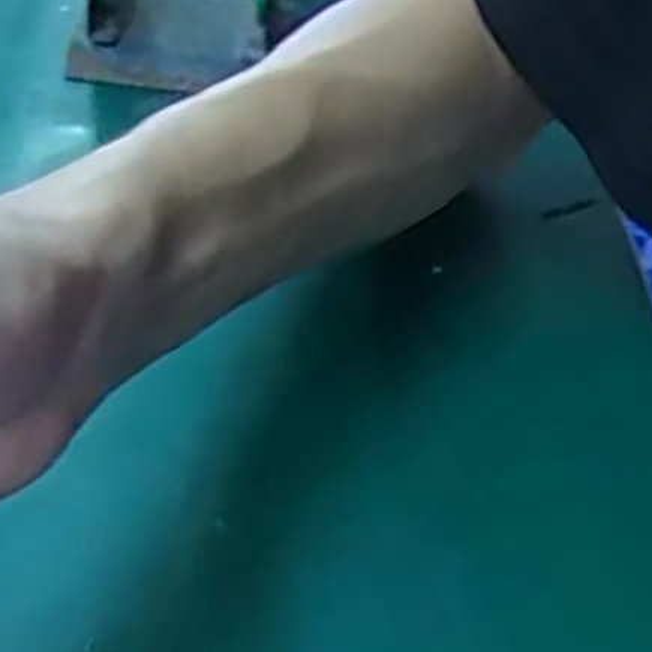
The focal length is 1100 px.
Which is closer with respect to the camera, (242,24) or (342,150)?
(342,150)

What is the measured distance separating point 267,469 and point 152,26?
0.812 ft

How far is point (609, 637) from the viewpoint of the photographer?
30.5 cm

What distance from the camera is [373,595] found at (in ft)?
1.00

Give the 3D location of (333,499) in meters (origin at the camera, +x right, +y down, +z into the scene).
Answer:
(0.002, 0.051, 0.324)

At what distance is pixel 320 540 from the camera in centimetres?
31.3

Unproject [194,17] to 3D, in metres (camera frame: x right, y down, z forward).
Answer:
(-0.060, -0.136, 0.503)

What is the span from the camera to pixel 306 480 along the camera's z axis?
1.067 feet

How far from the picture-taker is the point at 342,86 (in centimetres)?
30.7

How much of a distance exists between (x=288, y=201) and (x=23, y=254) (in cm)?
11.3

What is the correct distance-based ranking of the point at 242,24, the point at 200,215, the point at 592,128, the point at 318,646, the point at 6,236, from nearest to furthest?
the point at 6,236 < the point at 200,215 < the point at 318,646 < the point at 592,128 < the point at 242,24

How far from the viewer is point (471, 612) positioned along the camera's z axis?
0.31m

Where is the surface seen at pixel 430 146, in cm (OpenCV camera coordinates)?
(3.1, -5.3, 34.6)

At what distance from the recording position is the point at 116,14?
0.48 meters

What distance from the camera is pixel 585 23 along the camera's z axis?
1.078 feet

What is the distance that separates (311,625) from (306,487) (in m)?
0.04

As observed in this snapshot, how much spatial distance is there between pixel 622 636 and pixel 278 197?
0.15 m

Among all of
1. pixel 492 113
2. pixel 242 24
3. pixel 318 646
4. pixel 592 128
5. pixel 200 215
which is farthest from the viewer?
pixel 242 24

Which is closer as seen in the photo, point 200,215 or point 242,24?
point 200,215

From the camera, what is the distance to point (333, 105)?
302mm

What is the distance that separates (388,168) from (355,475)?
0.09 metres

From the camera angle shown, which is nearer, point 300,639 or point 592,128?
point 300,639

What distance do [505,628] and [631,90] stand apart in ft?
0.51
